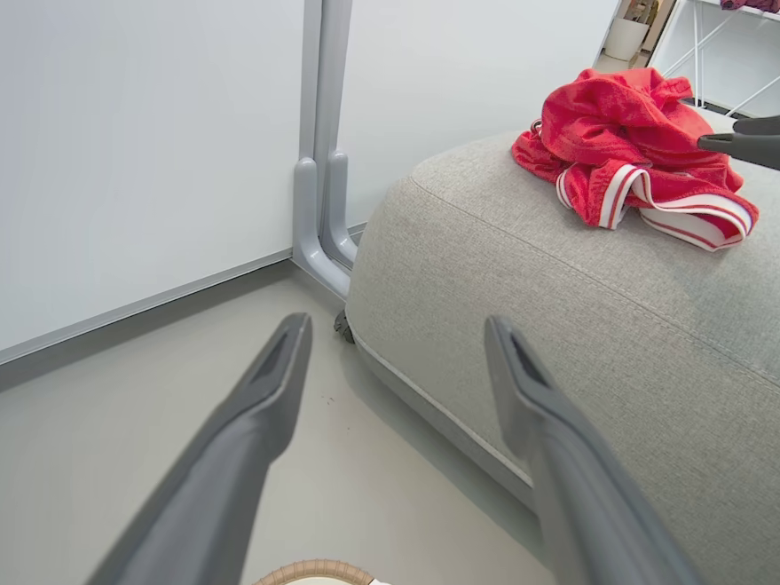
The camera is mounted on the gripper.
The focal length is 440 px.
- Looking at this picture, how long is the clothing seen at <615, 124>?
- Somewhere around 20.3 cm.
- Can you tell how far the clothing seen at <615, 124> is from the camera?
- 36.9 cm or so.
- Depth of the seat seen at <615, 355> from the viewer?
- Depth: 34.7 cm.
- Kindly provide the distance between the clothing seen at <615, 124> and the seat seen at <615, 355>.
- Best guess: 19.7 cm.
